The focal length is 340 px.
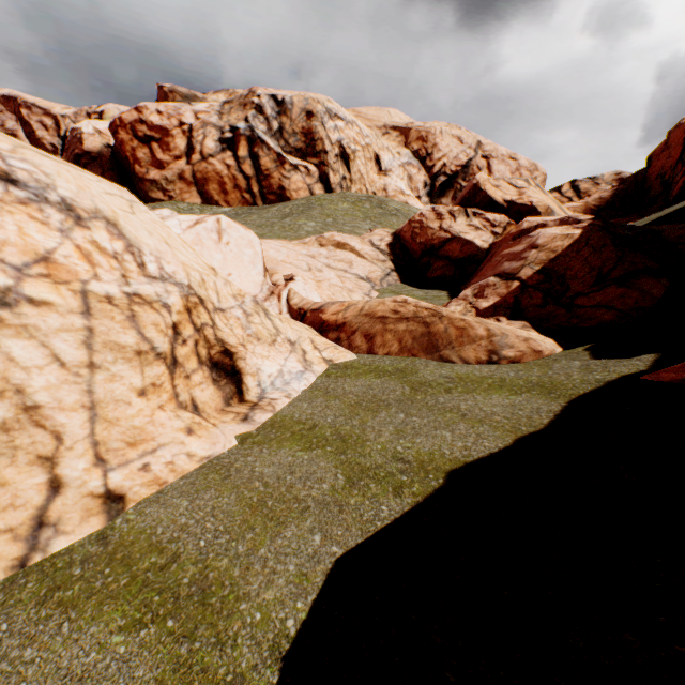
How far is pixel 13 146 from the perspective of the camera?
206 inches

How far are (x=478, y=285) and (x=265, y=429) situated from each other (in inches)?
404

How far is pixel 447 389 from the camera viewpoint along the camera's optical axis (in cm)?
743

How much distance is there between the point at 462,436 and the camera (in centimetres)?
583

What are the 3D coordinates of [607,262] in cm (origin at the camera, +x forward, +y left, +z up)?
(1125, -870, 262)

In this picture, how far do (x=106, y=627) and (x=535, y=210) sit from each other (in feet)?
78.7

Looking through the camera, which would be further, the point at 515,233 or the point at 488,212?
the point at 488,212

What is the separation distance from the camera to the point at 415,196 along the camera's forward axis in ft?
189

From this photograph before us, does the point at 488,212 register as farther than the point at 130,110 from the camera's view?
No

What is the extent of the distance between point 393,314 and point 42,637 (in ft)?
29.5

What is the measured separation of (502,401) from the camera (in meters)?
6.68

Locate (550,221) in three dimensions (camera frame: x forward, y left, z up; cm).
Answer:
(1535, -933, 545)

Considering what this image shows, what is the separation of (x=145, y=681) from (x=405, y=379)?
6.40m

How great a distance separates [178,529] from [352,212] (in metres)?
34.4

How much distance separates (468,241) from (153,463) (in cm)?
1726

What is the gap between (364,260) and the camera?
64.6 ft

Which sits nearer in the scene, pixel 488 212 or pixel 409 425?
pixel 409 425

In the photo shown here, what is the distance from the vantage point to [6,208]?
4.77 m

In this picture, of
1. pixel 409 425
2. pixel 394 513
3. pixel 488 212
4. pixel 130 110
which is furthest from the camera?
pixel 130 110

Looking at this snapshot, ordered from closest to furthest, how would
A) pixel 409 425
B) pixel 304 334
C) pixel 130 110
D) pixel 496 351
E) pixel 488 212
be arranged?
pixel 409 425, pixel 496 351, pixel 304 334, pixel 488 212, pixel 130 110

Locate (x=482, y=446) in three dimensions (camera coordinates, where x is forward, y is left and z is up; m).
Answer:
(5.50, -2.24, -1.67)

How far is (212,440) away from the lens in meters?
6.03

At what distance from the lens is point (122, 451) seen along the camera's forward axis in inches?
204
